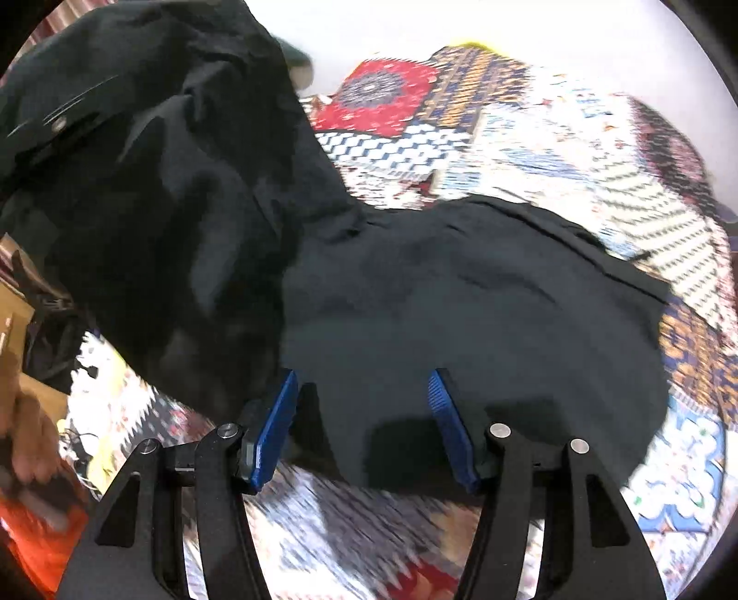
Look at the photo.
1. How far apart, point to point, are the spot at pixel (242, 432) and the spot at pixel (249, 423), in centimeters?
0.5
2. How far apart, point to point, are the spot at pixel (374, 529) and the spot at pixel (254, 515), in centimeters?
8.2
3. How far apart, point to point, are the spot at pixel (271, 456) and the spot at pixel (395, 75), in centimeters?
51.6
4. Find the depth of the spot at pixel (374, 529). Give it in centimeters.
12.8
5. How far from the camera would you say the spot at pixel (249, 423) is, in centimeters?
7.8
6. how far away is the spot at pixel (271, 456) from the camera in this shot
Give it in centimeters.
7.3
